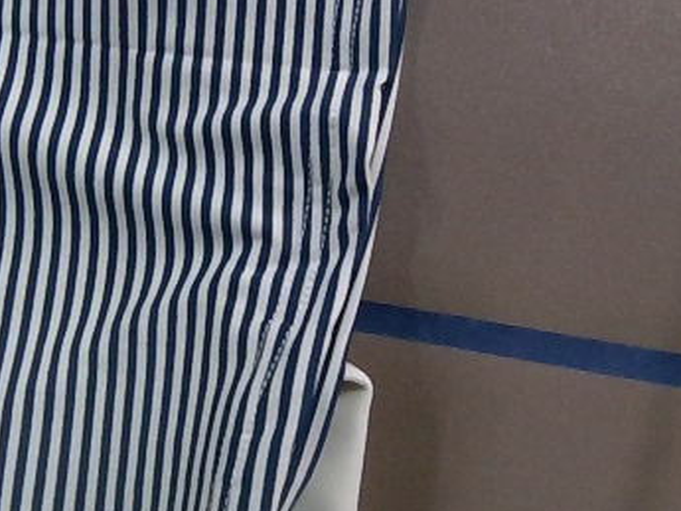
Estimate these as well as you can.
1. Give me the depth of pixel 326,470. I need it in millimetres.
Close to 270mm.
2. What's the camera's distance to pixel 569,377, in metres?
Somewhere near 0.272m.
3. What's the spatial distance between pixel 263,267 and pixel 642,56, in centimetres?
Roughly 12.9cm.
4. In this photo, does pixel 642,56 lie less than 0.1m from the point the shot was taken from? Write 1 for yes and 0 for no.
0
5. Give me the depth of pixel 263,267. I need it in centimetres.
Close to 27.5cm.
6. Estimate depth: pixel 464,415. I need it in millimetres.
I'd estimate 274mm.
